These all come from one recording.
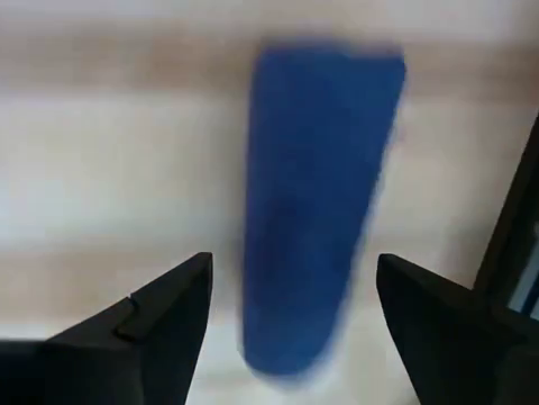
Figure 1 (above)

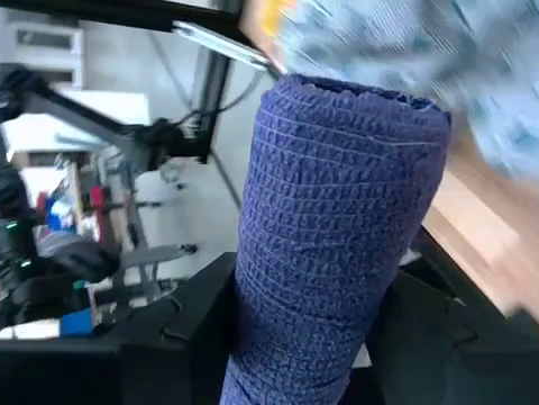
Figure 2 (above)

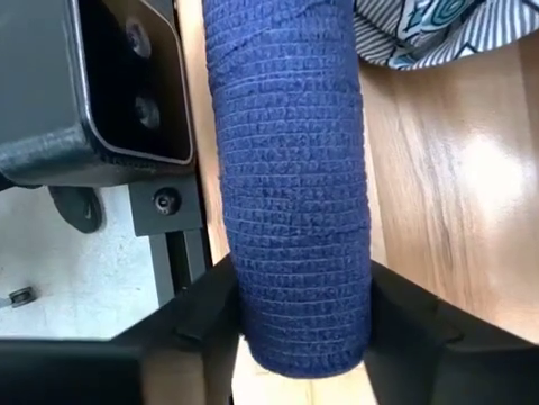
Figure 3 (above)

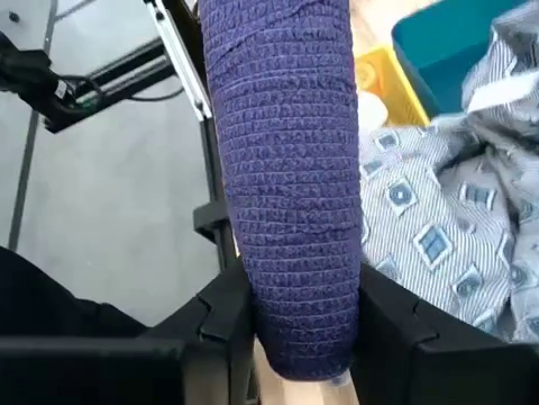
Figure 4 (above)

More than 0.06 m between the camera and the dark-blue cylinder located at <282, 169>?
yep
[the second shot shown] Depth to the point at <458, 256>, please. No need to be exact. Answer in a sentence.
The camera is 0.31 m from the point at <458, 256>.
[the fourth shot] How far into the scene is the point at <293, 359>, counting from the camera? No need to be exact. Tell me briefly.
0.08 m from the camera.
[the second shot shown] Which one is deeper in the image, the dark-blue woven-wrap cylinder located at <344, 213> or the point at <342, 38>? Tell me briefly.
The point at <342, 38>.
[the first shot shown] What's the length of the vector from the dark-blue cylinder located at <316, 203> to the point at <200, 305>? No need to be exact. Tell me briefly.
Around 0.06 m, point to point.
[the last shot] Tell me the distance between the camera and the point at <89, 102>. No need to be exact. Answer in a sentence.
I'd say 0.55 m.
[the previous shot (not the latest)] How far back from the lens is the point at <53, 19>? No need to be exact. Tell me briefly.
Maybe 0.07 m.
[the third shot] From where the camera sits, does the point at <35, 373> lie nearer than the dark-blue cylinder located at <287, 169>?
yep
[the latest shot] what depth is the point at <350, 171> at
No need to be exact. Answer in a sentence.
I'd say 0.08 m.
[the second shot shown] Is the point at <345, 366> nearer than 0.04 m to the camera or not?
nope
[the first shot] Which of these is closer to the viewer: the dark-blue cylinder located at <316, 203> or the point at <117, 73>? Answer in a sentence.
The nearer one is the point at <117, 73>.
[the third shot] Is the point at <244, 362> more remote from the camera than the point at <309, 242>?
yep
